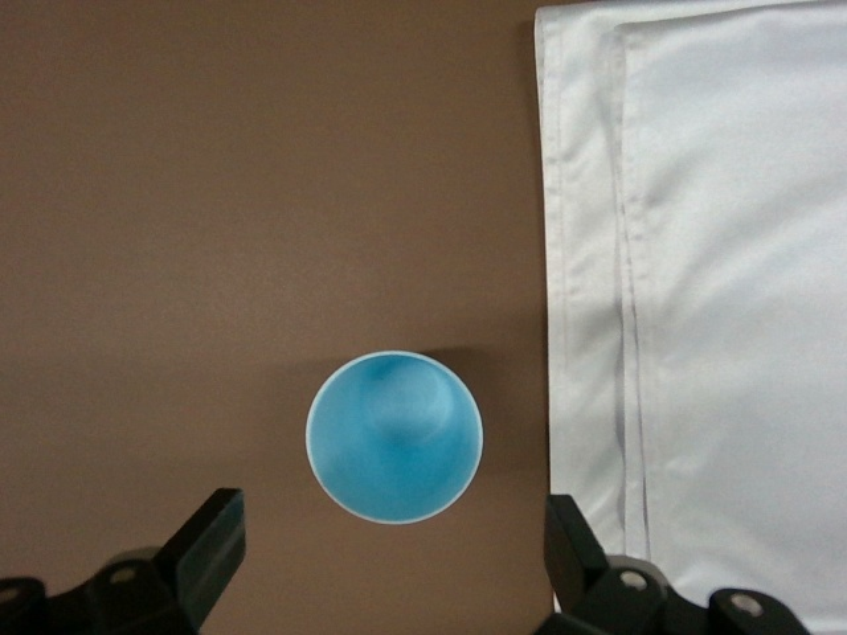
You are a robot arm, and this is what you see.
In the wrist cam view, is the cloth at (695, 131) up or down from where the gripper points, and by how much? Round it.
Up: 16 cm.
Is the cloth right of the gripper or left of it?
Right.
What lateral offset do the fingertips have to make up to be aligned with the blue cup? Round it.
Left: 1 cm.
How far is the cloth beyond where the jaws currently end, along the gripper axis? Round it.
Roughly 14 cm.
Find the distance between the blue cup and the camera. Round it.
Roughly 30 cm.
